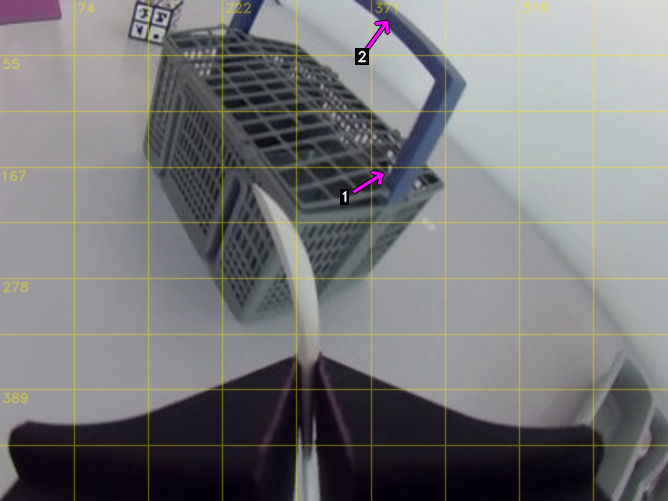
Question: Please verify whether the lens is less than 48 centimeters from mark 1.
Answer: yes

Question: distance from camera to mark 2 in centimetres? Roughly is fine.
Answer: about 23 centimeters

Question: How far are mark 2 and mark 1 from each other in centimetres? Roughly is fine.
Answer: about 10 centimeters

